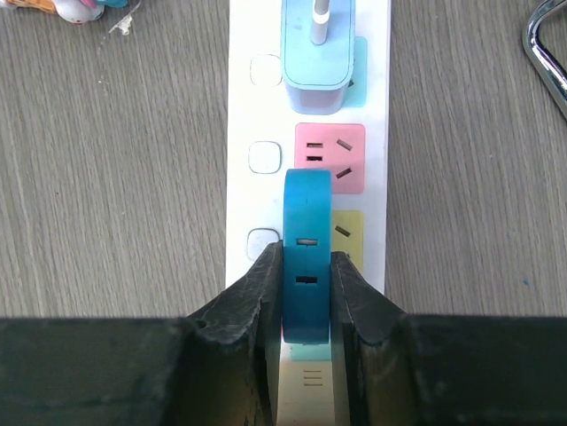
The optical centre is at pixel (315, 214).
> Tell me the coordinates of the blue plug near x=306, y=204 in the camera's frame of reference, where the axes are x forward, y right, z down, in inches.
(5.1, -0.1, -0.1)
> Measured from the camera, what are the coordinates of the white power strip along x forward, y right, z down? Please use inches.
(7.2, -1.0, -1.8)
